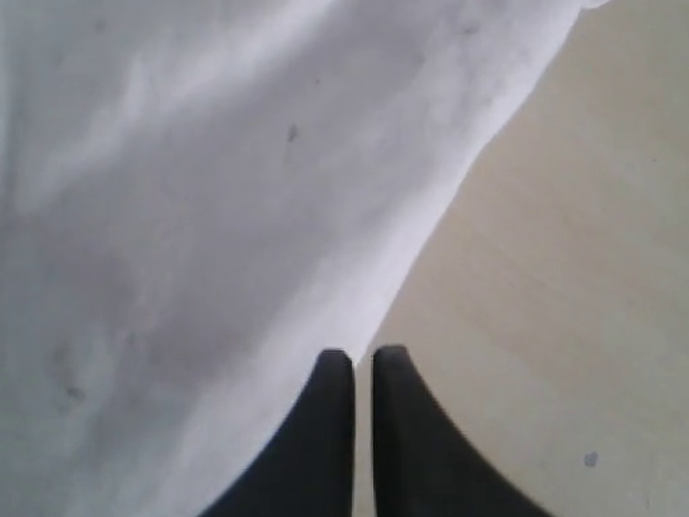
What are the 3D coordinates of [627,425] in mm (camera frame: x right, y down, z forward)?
(88, 52, 208)

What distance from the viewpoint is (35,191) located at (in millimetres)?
186

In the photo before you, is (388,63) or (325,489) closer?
(325,489)

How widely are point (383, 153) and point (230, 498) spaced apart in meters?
0.133

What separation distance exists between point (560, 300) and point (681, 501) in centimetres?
7.6

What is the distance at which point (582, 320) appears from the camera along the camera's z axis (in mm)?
203

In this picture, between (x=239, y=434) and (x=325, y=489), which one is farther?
(x=239, y=434)

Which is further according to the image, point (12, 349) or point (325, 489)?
point (12, 349)

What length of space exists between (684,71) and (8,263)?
0.205 metres

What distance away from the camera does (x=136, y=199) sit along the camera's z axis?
0.188m

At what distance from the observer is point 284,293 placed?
0.639 ft

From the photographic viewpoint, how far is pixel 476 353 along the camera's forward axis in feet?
0.662

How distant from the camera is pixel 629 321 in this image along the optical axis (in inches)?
8.05

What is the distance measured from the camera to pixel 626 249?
202 millimetres

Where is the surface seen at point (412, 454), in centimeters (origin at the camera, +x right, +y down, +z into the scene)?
(0.8, 2.4, 8.3)

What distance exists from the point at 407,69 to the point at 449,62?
1.3 cm

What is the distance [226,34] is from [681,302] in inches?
6.27

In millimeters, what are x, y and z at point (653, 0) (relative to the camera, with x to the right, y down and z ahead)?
(93, -78, 194)

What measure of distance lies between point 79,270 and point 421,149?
0.338 feet

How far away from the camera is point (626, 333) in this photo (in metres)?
0.205

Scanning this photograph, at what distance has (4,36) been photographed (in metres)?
0.181
